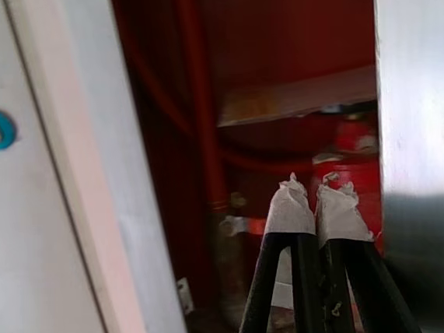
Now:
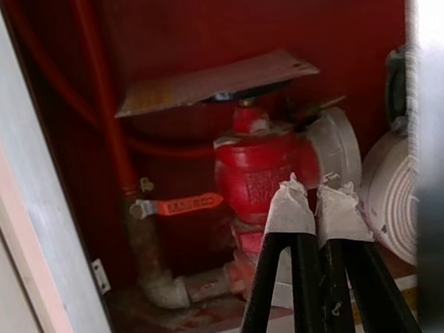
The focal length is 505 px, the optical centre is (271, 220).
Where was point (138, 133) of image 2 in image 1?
[236, 146]
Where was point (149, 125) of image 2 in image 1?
[243, 136]
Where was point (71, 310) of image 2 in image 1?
[153, 331]
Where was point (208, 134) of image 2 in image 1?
[308, 150]
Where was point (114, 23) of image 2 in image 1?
[215, 27]
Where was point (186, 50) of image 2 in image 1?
[287, 57]
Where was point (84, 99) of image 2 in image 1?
[179, 105]
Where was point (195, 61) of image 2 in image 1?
[296, 70]
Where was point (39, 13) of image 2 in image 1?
[141, 13]
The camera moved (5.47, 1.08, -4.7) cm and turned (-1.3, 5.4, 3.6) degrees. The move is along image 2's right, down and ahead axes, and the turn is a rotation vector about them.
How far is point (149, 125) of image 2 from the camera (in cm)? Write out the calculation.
In image 1: (243, 136)
Lens distortion: small
Corrected for the turn = (243, 136) rotated by (1.3, -5.4, -3.6) degrees = (189, 127)
Parallax in x = 189 - 149 = 40 px
Pixels from centre = 189 - 271 = -82 px
Depth = (focal length * move right - pixels from centre * move ahead) / parallax = (505 * 5.47 - (-82) * (-4.7)) / 40 = (2762.35 - 385.4) / 40 = 2376.95 / 40 = 59.4 cm
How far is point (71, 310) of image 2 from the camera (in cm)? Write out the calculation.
In image 1: (153, 331)
Lens distortion: small
Corrected for the turn = (153, 331) rotated by (1.3, -5.4, -3.6) degrees = (109, 331)
Parallax in x = 109 - 71 = 38 px
Pixels from centre = 109 - 271 = -162 px
Depth = (focal length * move right - pixels from centre * move ahead) / parallax = (505 * 5.47 - (-162) * (-4.7)) / 38 = (2762.35 - 761.4) / 38 = 2000.95 / 38 = 52.7 cm
